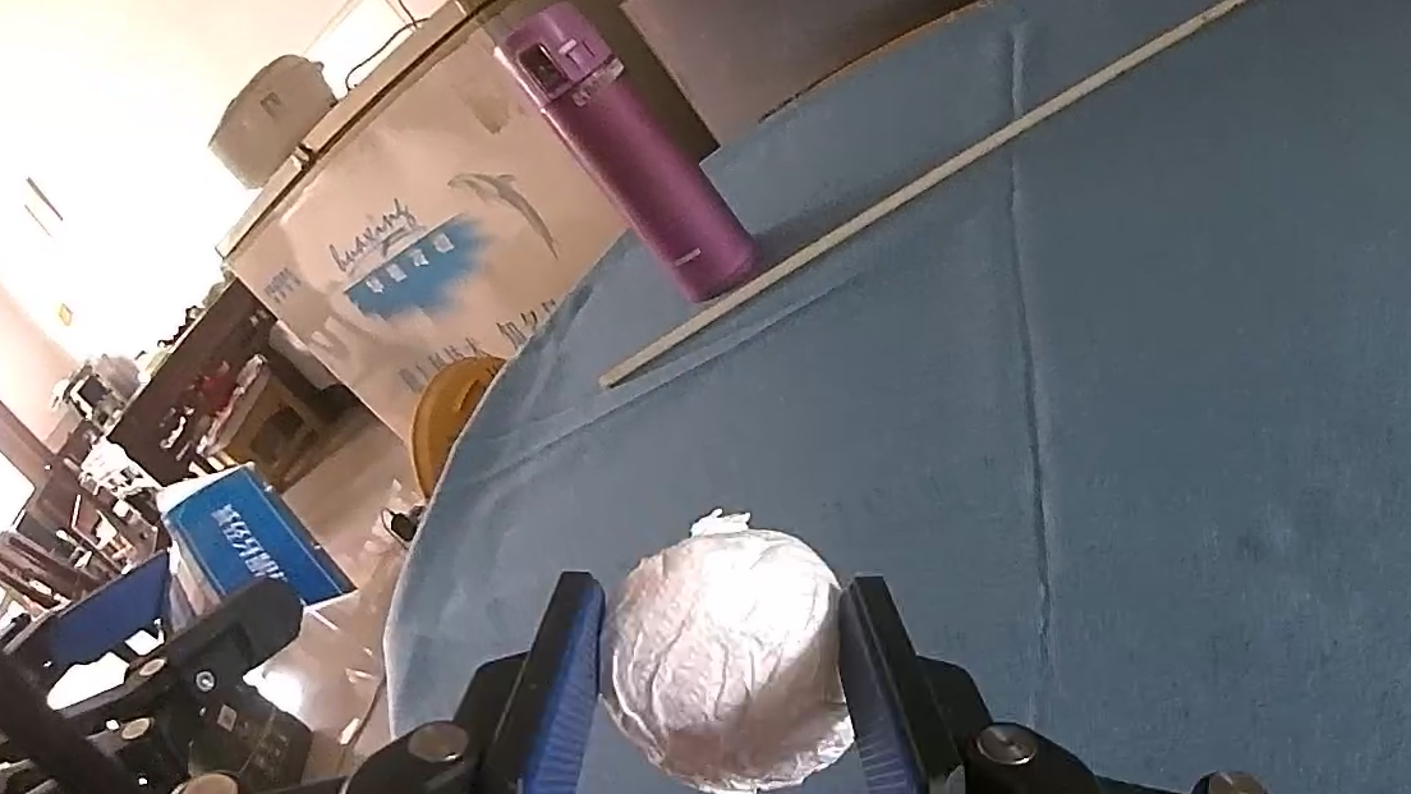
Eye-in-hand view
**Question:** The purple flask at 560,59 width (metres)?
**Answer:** 0.054 m

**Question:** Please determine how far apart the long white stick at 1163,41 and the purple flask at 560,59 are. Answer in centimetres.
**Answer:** 40.5 cm

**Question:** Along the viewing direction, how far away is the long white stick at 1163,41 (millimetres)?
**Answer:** 438 mm

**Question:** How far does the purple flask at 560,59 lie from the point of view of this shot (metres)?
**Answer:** 0.443 m

